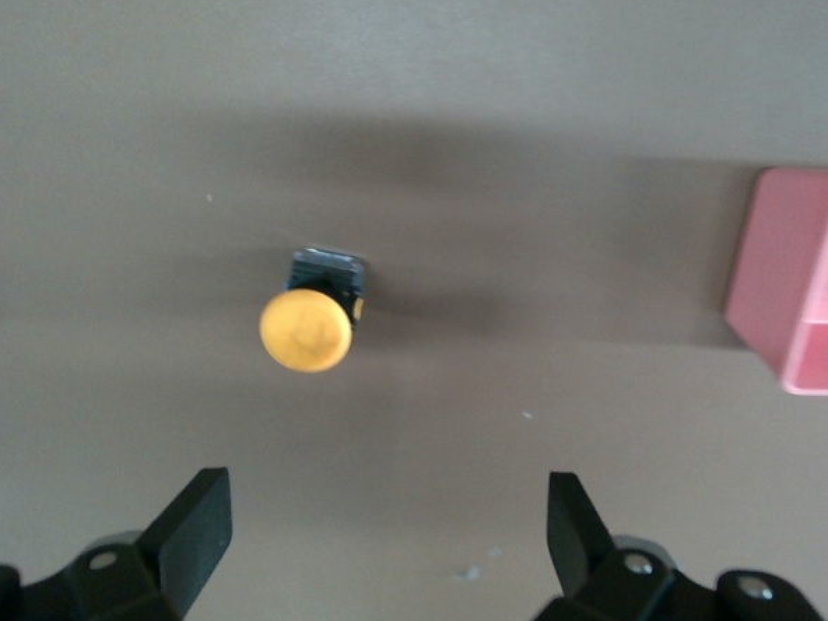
If a printed copy of the photo were rotated by 180 degrees once, where would the pink box seen at <800, 300> be, left or right?
Answer:
Left
Pushing it away from the image centre, which direction does the pink box seen at <800, 300> go: right or left?
Answer:
Right
